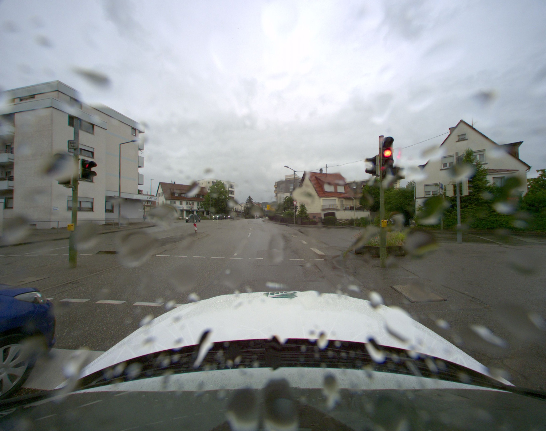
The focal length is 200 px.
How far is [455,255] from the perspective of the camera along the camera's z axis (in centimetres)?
635

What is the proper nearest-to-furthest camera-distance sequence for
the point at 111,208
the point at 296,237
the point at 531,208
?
1. the point at 296,237
2. the point at 531,208
3. the point at 111,208

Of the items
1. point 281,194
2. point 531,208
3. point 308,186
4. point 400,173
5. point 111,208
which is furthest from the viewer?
point 281,194

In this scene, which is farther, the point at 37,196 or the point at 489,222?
the point at 37,196

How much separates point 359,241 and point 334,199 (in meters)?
27.1

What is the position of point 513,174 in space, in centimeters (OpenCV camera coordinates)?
(2155, -361, 1860)

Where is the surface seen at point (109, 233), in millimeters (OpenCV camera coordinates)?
(-13462, 1485, 16436)

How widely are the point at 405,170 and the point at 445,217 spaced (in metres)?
19.4

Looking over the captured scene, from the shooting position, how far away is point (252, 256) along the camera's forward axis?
762 cm

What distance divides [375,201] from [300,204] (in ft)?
52.9

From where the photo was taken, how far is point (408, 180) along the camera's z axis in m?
29.5

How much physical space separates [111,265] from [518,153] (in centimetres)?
3094

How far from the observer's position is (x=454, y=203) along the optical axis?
63.6ft

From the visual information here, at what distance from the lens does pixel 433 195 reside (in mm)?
22348

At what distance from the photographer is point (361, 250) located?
23.4ft

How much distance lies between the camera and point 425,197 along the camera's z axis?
22.9 metres

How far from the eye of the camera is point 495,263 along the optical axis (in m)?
5.33

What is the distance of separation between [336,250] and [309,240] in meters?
3.33

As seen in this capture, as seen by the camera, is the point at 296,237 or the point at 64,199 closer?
the point at 296,237

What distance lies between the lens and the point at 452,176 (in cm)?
2144

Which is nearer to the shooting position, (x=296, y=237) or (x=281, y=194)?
(x=296, y=237)

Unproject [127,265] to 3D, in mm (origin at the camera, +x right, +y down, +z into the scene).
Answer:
(-4406, 1497, 6032)

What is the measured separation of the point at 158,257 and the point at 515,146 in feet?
98.1
